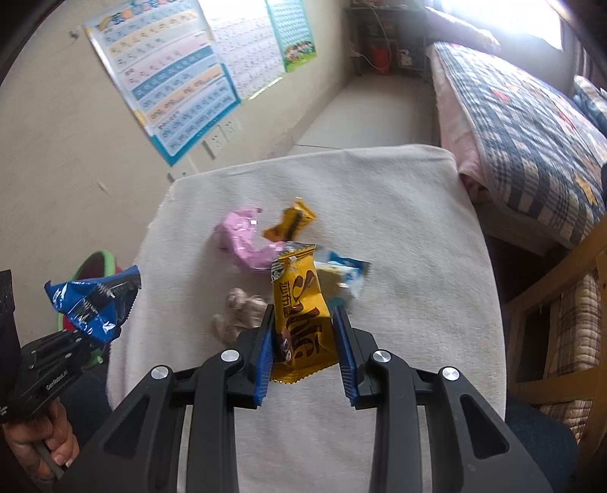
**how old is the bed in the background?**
can't tell from the photo

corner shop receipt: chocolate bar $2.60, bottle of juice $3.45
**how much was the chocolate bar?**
$2.60

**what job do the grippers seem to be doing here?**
clearing wrappers off a table

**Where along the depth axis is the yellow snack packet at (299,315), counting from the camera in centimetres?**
10.5

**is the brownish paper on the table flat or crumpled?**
crumpled up

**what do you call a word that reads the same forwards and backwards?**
a palindrome

